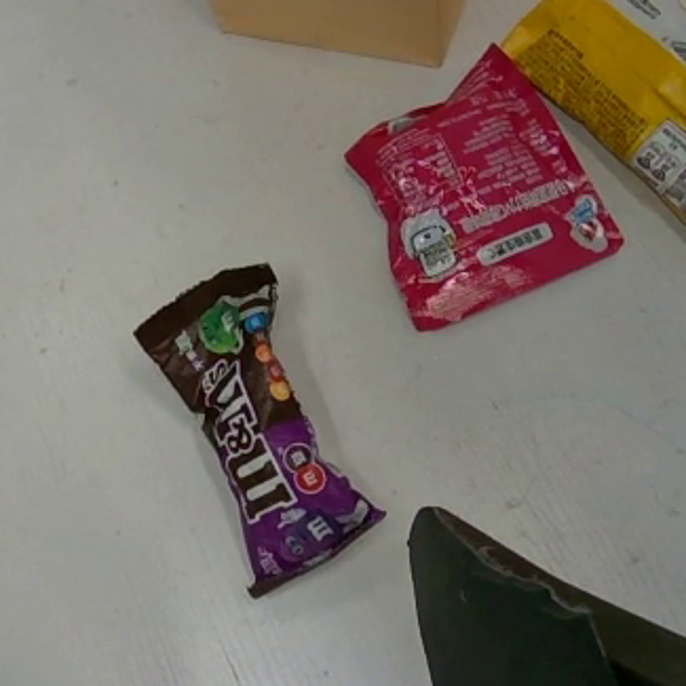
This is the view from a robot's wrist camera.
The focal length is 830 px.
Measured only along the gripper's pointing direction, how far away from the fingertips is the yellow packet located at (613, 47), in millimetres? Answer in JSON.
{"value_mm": 242}
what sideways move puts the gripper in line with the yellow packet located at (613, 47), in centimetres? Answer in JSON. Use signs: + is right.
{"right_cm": 15.9}
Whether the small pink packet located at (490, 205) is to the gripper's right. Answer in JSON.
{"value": true}
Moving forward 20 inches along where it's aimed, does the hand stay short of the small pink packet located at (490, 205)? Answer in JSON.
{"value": false}
